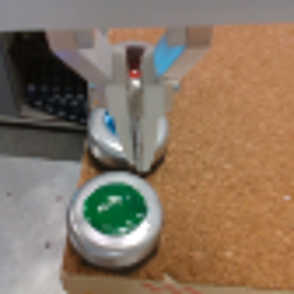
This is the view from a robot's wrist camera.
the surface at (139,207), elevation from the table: 38 mm
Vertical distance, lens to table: 267 mm
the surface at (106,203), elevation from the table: 37 mm
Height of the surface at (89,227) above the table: 31 mm
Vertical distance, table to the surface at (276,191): 0 mm
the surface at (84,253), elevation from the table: 18 mm
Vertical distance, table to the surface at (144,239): 29 mm
